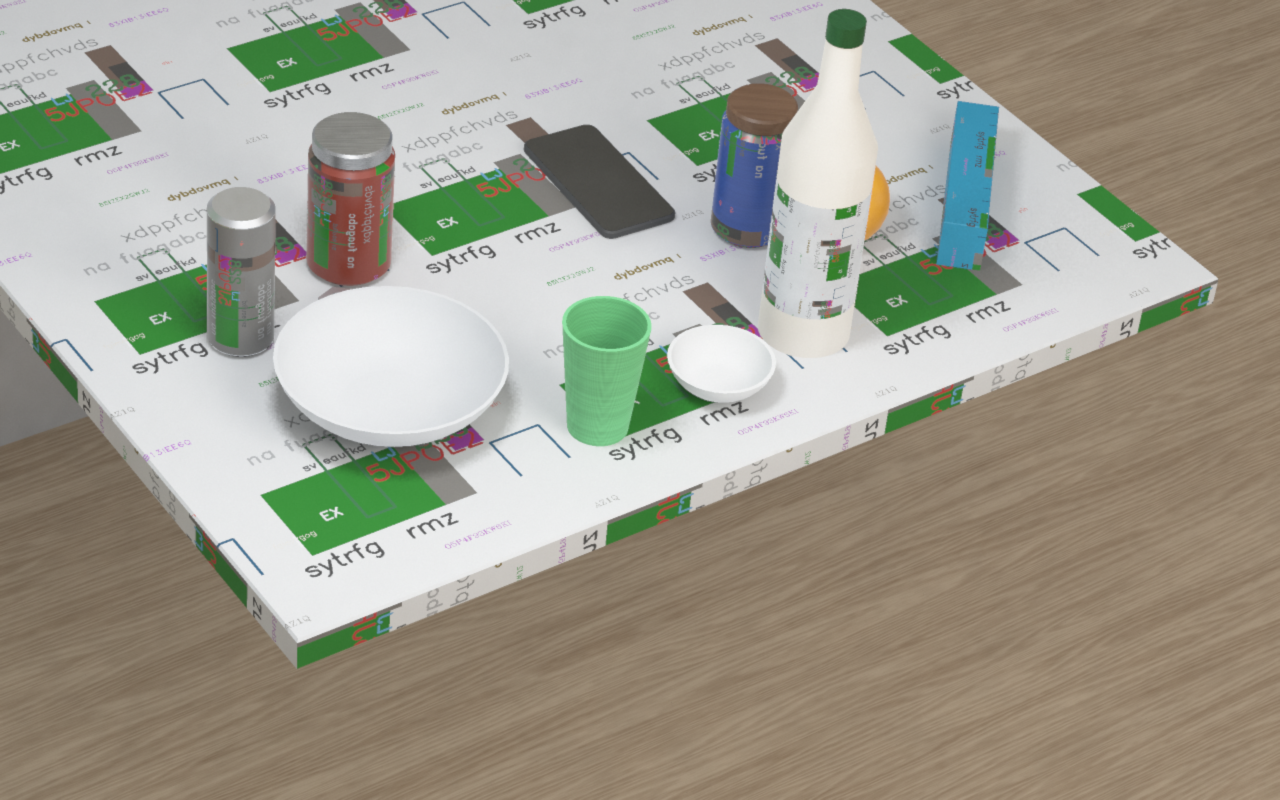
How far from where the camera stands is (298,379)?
8.438 feet

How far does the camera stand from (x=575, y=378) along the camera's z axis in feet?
8.296

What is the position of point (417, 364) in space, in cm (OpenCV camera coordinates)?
(-17.7, -2.8, 262.2)

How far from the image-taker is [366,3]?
302.8cm

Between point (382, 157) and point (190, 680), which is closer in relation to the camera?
point (382, 157)

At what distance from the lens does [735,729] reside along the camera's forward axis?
3.311 meters

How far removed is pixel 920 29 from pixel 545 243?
5.488ft

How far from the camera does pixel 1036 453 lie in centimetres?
368.3

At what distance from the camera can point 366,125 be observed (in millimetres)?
2650

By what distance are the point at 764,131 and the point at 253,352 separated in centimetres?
45.6

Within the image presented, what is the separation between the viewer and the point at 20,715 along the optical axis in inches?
127.88

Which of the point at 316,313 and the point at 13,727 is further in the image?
the point at 13,727

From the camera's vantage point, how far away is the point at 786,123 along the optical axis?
2.708 m

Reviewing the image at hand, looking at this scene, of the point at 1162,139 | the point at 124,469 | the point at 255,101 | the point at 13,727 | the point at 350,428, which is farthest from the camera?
the point at 1162,139

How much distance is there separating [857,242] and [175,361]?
21.58 inches

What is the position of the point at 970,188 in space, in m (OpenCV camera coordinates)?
(0.280, -0.179, 2.798)

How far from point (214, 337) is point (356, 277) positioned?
140mm
